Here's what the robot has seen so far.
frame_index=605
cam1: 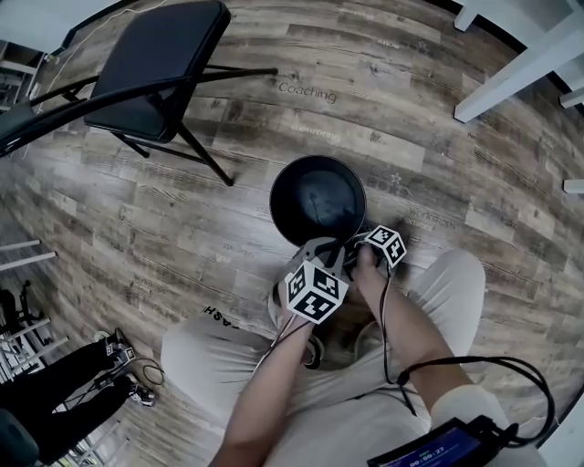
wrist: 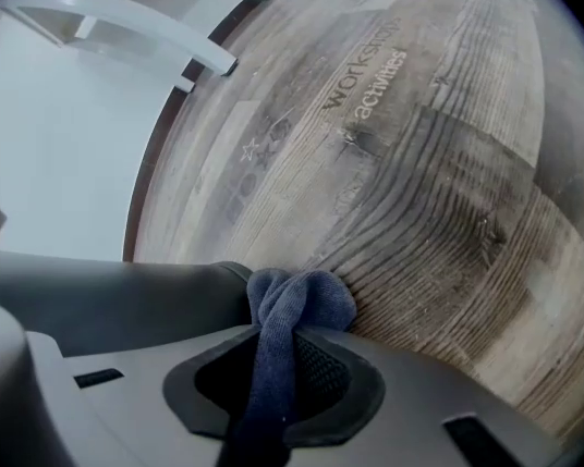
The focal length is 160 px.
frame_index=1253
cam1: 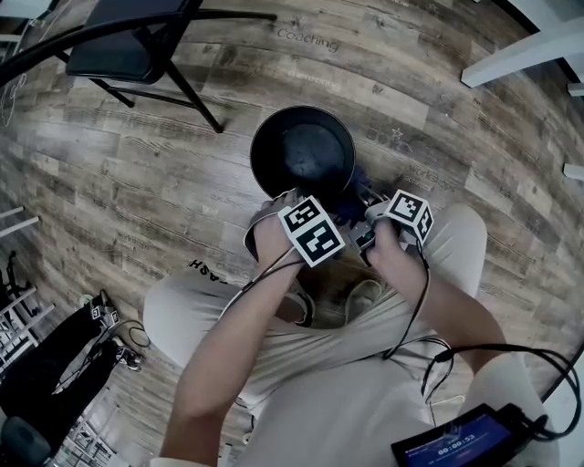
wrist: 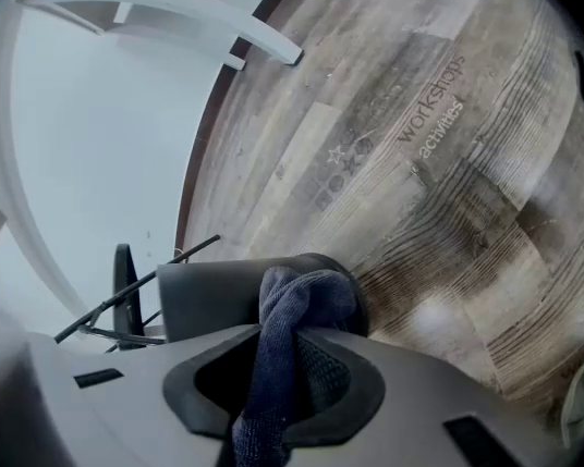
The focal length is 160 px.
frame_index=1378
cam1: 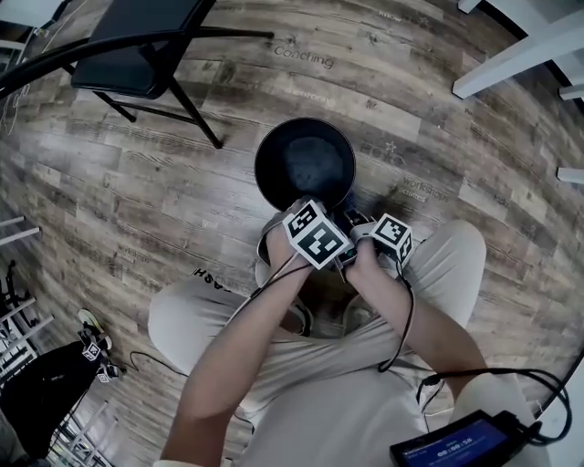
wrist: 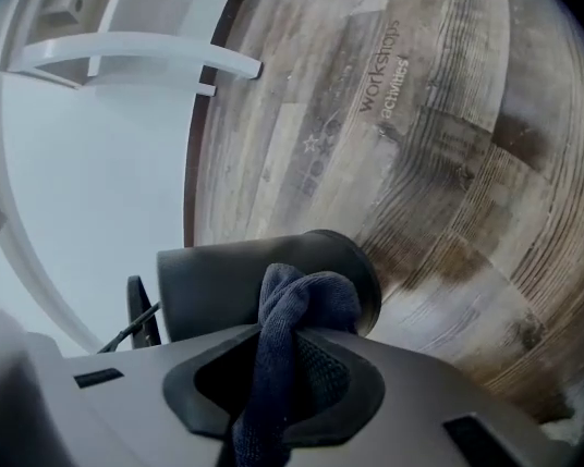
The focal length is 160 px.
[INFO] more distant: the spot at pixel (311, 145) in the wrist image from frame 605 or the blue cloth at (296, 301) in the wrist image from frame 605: the spot at pixel (311, 145) in the wrist image from frame 605
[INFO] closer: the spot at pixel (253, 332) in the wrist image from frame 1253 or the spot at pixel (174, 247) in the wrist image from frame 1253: the spot at pixel (253, 332) in the wrist image from frame 1253
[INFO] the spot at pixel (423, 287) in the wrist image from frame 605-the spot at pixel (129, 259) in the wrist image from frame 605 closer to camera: the spot at pixel (423, 287) in the wrist image from frame 605
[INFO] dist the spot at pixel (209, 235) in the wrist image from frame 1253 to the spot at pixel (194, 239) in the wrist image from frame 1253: 0.364 m
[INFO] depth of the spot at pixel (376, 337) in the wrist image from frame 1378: 0.226 m
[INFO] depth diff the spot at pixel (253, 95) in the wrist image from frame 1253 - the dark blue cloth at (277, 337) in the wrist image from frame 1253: 0.426 m
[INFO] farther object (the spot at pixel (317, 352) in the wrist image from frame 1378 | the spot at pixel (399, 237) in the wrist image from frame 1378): the spot at pixel (399, 237) in the wrist image from frame 1378
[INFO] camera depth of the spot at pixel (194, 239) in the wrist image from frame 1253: 1.030 m
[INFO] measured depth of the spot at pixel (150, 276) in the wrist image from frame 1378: 1.128 m
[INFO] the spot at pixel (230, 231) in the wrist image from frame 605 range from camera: 0.204 m
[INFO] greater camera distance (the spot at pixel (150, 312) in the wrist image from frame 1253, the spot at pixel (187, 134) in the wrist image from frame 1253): the spot at pixel (150, 312) in the wrist image from frame 1253
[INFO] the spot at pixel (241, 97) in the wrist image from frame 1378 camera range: 0.487 m
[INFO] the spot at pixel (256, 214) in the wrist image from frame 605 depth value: 0.178 m
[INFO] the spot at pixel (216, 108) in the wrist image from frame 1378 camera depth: 0.679 m
